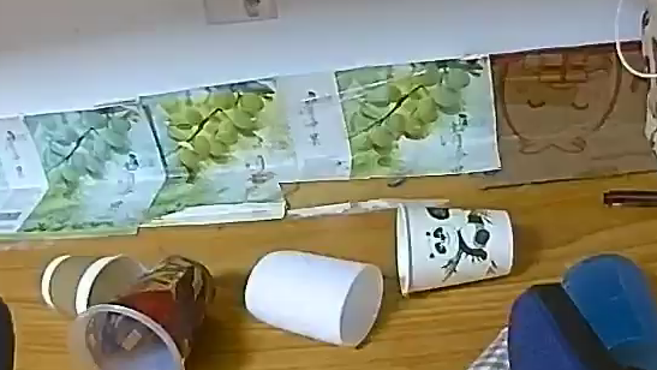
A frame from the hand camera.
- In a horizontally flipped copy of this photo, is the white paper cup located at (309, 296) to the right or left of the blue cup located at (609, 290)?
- right
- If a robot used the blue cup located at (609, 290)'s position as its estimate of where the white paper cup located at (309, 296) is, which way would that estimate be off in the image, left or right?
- right
